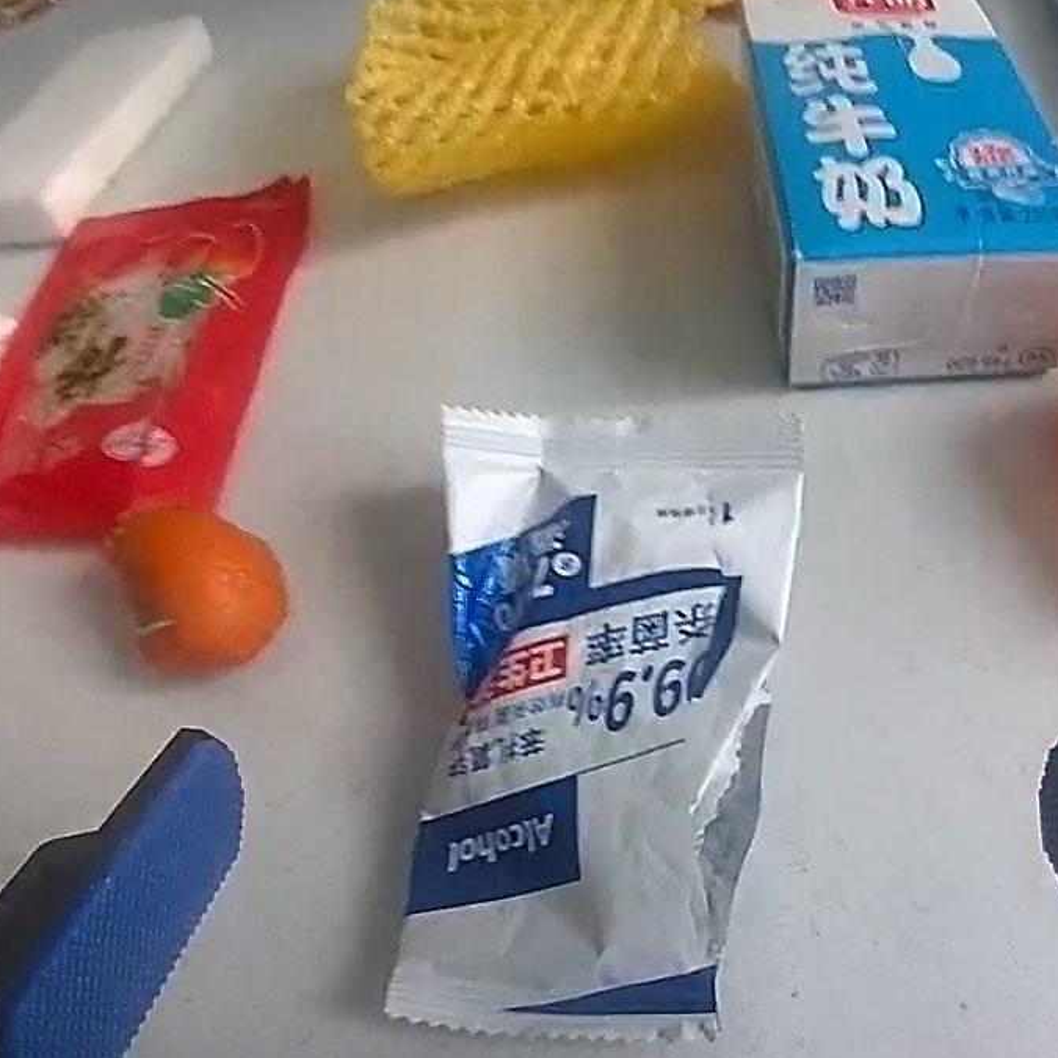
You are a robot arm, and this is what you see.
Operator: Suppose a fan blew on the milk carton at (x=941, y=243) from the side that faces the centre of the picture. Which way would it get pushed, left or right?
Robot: Right
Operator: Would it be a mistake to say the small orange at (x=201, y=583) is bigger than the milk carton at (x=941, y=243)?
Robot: Yes
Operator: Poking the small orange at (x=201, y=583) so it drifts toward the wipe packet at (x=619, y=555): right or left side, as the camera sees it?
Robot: Left
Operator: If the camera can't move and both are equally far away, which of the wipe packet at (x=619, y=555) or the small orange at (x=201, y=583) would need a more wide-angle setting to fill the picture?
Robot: The wipe packet
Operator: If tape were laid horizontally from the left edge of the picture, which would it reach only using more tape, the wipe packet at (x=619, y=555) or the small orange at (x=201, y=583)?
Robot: The wipe packet
